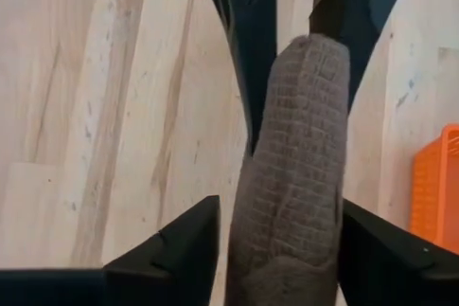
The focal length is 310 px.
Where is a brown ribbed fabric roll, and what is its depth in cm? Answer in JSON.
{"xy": [287, 210], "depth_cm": 7.7}
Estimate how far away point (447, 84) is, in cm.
27.7
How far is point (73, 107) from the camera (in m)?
0.274
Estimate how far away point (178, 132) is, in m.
0.272
